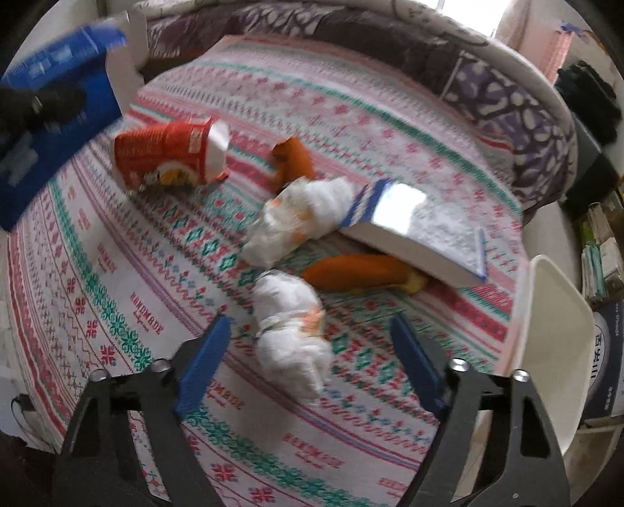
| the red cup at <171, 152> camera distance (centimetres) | 14 |
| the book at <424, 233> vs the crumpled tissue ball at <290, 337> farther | book |
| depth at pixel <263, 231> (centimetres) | 14 |
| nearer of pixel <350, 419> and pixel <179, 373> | pixel <179, 373> |
